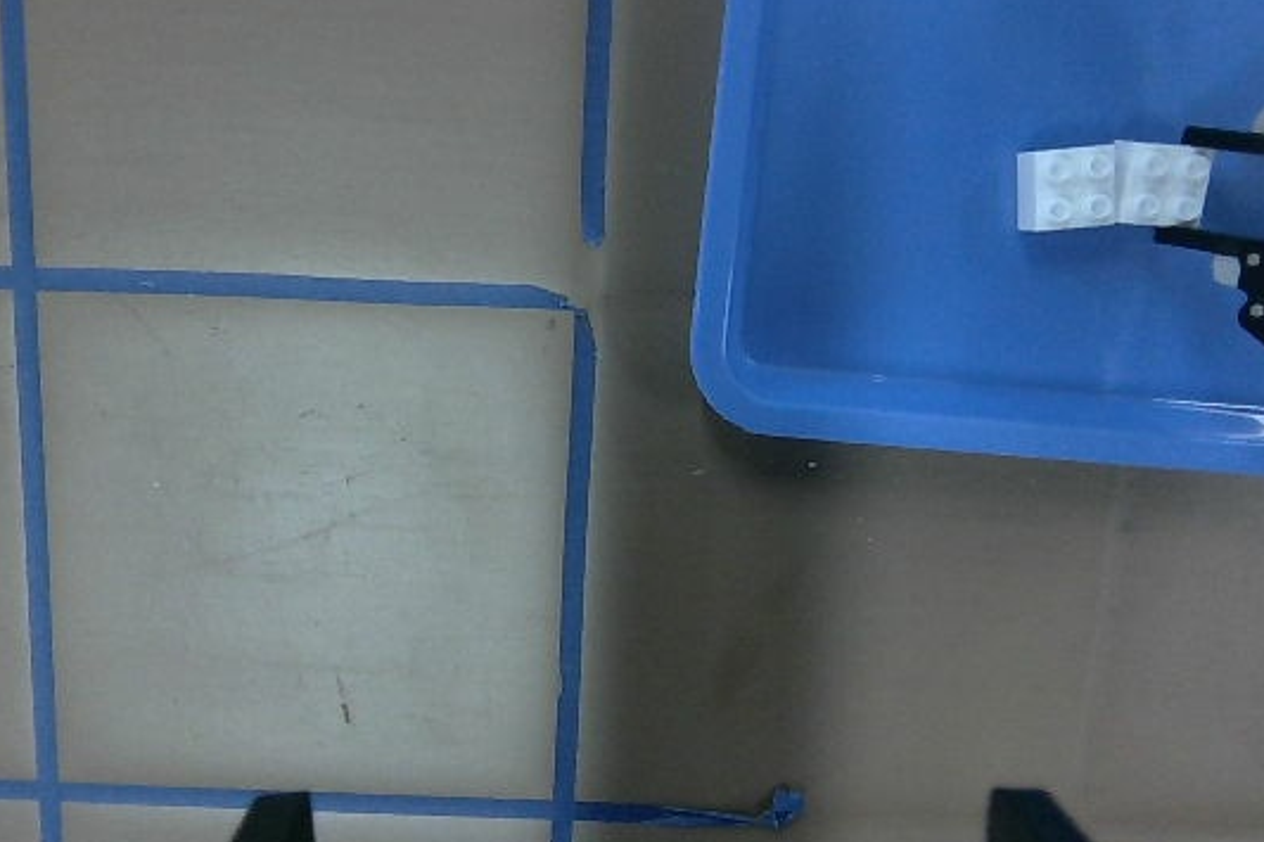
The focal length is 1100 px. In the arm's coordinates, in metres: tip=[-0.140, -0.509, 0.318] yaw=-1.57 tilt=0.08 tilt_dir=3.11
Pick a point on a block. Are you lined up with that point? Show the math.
Block: at (1063, 183)
Where the gripper would land: (601, 401)
Error right in the image ≈ 0.185 m
Error up in the image ≈ 0.091 m
Image right, in the arm's axes = (cos(yaw), sin(yaw)) = (cos(-1.57), sin(-1.57)) = (0.001, -1.000)
Image up, in the arm's axes = (-sin(yaw), cos(yaw)) = (1.000, 0.001)
Move = error right * image right + error up * image up = 0.185 * (0.001, -1.000) + 0.091 * (1.000, 0.001) = (0.091, -0.185) m
Target = tip + move = (-0.140, -0.509) + (0.091, -0.185) = (-0.049, -0.694) m
Length of the move = sqrt(0.091^2 + (-0.185)^2) = 0.206 m
Lined up (within 0.02 m)? 0.206 >= 0.02, so no
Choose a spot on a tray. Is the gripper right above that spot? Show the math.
Tray: at (952, 5)
Where the gripper would land: (601, 401)
Error right in the image ≈ 0.143 m
Error up in the image ≈ 0.163 m
Image right, in the arm's axes = (cos(yaw), sin(yaw)) = (cos(-1.57), sin(-1.57)) = (0.001, -1.000)
Image up, in the arm's axes = (-sin(yaw), cos(yaw)) = (1.000, 0.001)
Move = error right * image right + error up * image up = 0.143 * (0.001, -1.000) + 0.163 * (1.000, 0.001) = (0.163, -0.143) m
Target = tip + move = (-0.140, -0.509) + (0.163, -0.143) = (0.023, -0.652) m
Length of the move = sqrt(0.163^2 + (-0.143)^2) = 0.217 m
Lined up (within 0.02 m)? 0.217 >= 0.02, so no
